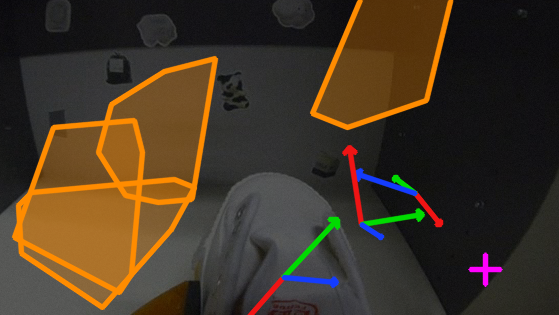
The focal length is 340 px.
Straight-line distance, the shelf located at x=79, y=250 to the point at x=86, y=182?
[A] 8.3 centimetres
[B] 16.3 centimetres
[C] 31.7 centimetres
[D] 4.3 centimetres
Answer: [B]
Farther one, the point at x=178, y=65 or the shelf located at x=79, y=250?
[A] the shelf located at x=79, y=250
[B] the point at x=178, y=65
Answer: [B]
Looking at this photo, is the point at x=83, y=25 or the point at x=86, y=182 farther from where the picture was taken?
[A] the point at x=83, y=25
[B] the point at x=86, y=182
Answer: [B]
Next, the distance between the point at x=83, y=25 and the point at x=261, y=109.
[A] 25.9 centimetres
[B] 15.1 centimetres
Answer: [A]
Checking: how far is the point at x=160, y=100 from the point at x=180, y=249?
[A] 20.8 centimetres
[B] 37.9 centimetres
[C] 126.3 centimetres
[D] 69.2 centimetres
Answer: [A]
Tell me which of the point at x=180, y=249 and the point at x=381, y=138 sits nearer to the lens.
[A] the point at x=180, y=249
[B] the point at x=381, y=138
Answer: [A]
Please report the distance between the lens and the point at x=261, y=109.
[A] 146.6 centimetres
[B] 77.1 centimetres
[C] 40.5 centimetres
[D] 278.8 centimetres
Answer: [C]
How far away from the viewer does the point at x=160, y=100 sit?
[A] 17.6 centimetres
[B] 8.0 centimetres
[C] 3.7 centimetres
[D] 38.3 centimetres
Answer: [D]
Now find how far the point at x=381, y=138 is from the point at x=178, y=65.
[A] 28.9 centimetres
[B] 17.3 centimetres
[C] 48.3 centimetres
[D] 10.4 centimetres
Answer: [A]
